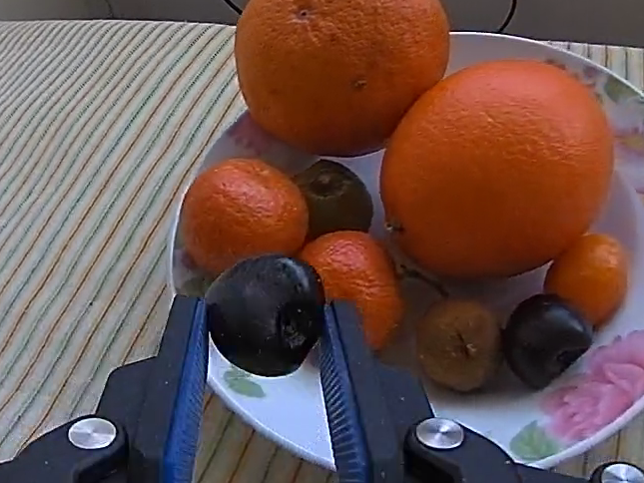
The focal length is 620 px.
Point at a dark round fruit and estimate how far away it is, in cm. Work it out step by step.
Position in the image: (266, 303)
Edge pixels: (261, 256), (272, 377)
Apparent size = √((272 − 261)² + (377 − 256)²) = 121 px
Real size ≈ 2.4 cm
Distance = focal length × real size ÷ apparent size = 620 × 2.4 ÷ 121 = 12.3 cm
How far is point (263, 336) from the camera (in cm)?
11.2
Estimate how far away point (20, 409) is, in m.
0.20
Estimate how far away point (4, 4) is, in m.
0.53
